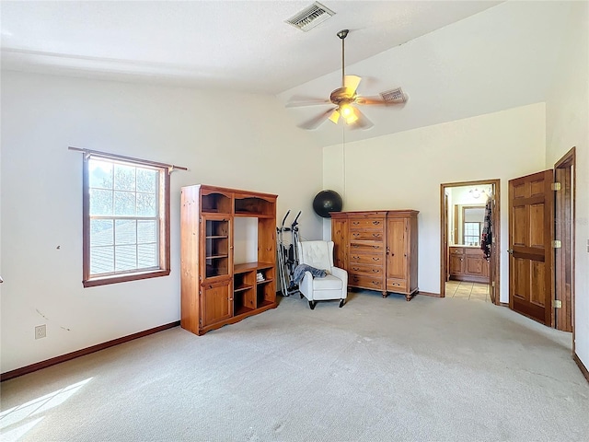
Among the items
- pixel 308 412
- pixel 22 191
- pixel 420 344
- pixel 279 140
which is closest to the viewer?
pixel 308 412

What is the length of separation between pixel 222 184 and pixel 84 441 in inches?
125

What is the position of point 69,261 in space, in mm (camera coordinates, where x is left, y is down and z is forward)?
(2234, 407, 2805)

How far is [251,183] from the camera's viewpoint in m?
4.78

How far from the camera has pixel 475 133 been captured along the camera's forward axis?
489 cm

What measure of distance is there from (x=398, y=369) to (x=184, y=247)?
9.18 ft

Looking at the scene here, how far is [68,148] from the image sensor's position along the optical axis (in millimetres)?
2781

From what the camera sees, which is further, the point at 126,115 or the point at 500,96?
the point at 500,96

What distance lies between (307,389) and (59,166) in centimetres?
308

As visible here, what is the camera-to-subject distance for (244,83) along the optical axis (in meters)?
3.88

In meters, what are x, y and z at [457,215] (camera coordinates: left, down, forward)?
(-4.37, -0.16, 7.55)

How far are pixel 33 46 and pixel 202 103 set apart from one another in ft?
6.42

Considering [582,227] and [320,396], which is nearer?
[320,396]

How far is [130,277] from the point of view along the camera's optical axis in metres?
3.25

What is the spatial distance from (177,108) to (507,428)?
175 inches

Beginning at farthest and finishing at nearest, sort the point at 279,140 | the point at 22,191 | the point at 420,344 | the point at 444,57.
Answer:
the point at 279,140 > the point at 444,57 > the point at 420,344 > the point at 22,191

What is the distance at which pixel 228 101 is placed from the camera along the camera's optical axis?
4.29m

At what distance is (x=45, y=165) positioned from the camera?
2648 mm

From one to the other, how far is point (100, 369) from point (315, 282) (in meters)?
2.87

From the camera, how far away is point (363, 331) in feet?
11.7

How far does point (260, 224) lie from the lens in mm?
4824

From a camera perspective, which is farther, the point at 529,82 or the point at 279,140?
the point at 279,140

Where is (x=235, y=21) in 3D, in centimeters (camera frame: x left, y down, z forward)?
(49, -165, 234)
